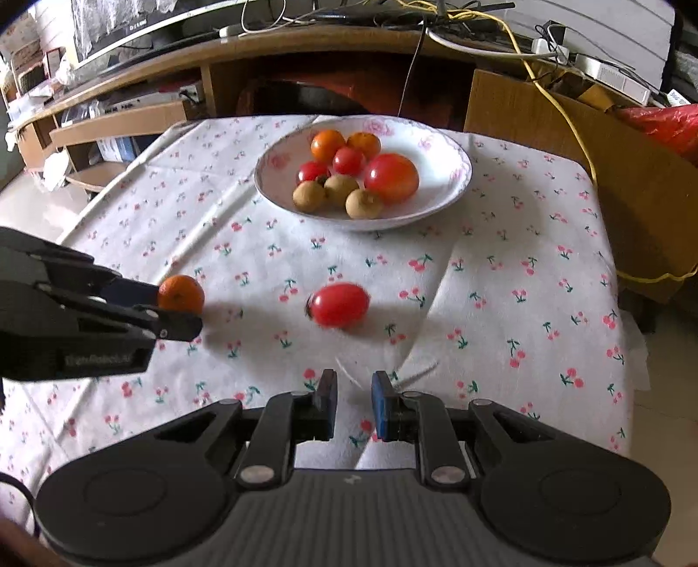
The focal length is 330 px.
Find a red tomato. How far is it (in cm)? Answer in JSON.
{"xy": [339, 304], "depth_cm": 18.2}
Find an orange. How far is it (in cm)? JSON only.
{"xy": [181, 295], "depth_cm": 18.6}
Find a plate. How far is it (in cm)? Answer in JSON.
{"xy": [454, 175], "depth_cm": 25.0}
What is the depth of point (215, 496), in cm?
4.6
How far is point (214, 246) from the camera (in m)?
0.25
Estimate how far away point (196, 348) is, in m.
0.19
